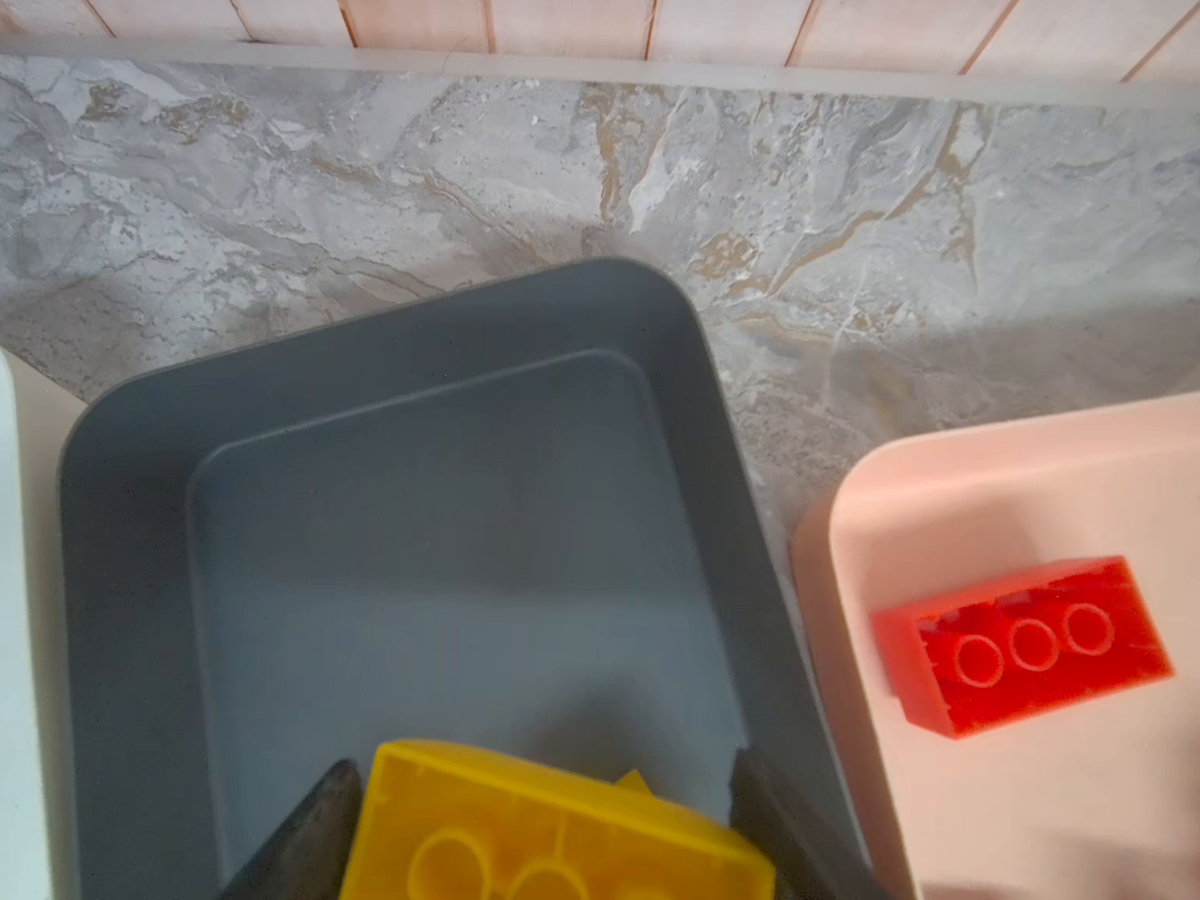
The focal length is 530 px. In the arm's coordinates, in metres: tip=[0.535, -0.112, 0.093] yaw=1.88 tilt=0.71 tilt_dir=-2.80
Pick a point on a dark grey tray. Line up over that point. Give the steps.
Dark grey tray: pixel (460, 528)
Going straight down, the gripper lands at: (547, 716)
Error right in the picture ≈ -0.029 m
Error up in the picture ≈ 0.057 m
Picture right, in the arm's axes = (cos(yaw), sin(yaw)) = (cos(1.88), sin(1.88)) = (-0.304, 0.953)
Picture up, in the arm's axes = (-sin(yaw), cos(yaw)) = (-0.953, -0.304)
Move = error right · picture right + error up · picture up = -0.029 · (-0.304, 0.953) + 0.057 · (-0.953, -0.304) = (-0.046, -0.045) m
New position = tip + move = (0.535, -0.112) + (-0.046, -0.045) = (0.489, -0.157) m
Length of the move = √((-0.046)² + (-0.045)²) = 0.064 m
Lined up already (within 0.02 m)? 0.064 ≥ 0.02, so no
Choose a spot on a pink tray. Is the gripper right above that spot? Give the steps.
Pink tray: pixel (948, 503)
Going straight down, the gripper lands at: (547, 716)
Error right in the picture ≈ 0.133 m
Error up in the picture ≈ 0.062 m
Picture right, in the arm's axes = (cos(yaw), sin(yaw)) = (cos(1.88), sin(1.88)) = (-0.304, 0.953)
Picture up, in the arm's axes = (-sin(yaw), cos(yaw)) = (-0.953, -0.304)
Move = error right · picture right + error up · picture up = 0.133 · (-0.304, 0.953) + 0.062 · (-0.953, -0.304) = (-0.100, 0.108) m
New position = tip + move = (0.535, -0.112) + (-0.100, 0.108) = (0.435, -0.004) m
Length of the move = √((-0.100)² + 0.108²) = 0.147 m
Lined up (within 0.02 m)? 0.147 ≥ 0.02, so no
